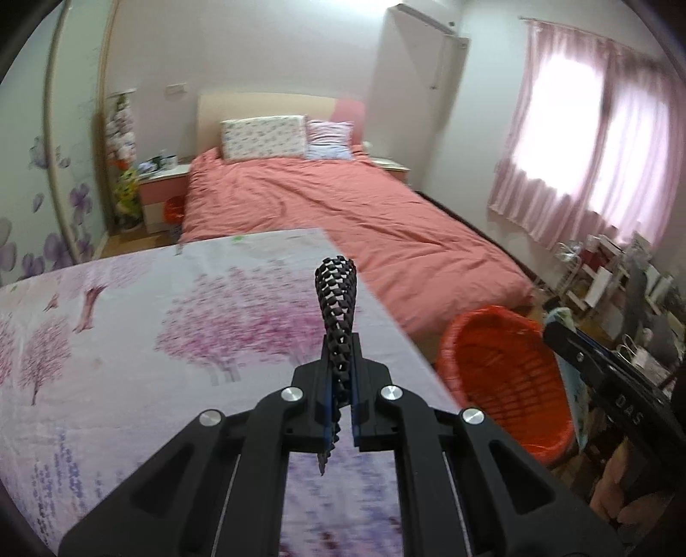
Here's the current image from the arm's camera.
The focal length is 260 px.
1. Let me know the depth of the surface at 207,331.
Close to 0.28 m.
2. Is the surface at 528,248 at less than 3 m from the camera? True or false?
true
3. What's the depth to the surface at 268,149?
1.73 m.
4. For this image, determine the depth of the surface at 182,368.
Maybe 0.23 m.
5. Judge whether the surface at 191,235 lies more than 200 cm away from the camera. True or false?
false
